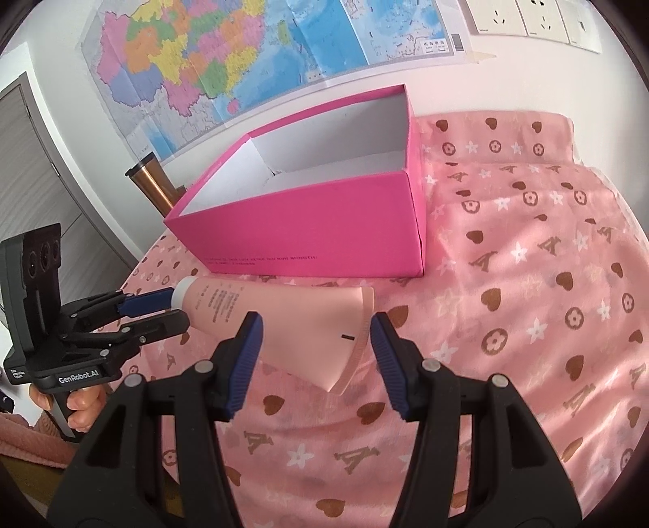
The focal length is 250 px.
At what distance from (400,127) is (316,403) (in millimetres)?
359

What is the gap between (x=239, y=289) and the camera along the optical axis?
0.163 metres

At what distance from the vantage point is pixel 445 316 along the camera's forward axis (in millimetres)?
164

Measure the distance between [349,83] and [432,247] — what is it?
11.36 inches

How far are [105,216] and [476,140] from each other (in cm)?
167.8

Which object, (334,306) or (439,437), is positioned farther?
(334,306)

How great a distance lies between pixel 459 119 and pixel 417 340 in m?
0.312

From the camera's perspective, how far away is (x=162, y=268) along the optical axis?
0.427 metres

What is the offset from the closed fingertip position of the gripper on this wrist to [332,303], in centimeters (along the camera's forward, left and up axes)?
(0.4, -0.9, 1.0)

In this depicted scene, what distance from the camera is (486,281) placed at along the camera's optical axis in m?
0.164

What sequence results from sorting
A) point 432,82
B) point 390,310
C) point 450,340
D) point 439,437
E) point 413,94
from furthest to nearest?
1. point 413,94
2. point 432,82
3. point 390,310
4. point 450,340
5. point 439,437

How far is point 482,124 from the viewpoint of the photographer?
0.861 feet

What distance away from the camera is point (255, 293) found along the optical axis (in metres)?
0.155

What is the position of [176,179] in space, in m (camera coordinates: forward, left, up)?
(0.652, 0.421, 0.230)

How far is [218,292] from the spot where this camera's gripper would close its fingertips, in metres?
0.081

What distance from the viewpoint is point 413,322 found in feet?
0.566

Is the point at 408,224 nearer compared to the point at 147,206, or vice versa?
the point at 408,224

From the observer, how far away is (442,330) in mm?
160

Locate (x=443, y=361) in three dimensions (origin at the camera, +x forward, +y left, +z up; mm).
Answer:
(144, -89, -73)

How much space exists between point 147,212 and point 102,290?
0.668 metres

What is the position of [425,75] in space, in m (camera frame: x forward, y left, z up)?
(0.268, -0.161, 0.261)

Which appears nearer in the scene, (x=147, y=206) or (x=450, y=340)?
(x=450, y=340)

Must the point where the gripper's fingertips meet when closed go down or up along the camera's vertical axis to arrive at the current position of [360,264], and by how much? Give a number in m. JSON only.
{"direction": "up", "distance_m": 0.028}

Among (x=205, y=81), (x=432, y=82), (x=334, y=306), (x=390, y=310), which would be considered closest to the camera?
(x=334, y=306)

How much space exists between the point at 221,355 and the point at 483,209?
0.261m

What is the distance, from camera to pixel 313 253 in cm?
22.4

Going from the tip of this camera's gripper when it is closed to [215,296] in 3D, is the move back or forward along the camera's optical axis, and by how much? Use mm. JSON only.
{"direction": "forward", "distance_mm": 38}
